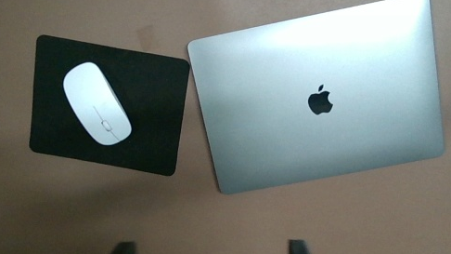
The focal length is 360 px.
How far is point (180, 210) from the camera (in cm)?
50.8
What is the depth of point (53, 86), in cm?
48.0
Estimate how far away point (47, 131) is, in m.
0.492
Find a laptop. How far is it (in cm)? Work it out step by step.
Pixel: (324, 95)
Opposite edges: (203, 119), (436, 73)
Span in pixels = √((436 - 203)² + (119 - 73)²) = 237 px
True span ≈ 30.3 cm
Depth = focal length × true span / span in pixels = 360 × 30.3 / 237 = 46.0 cm
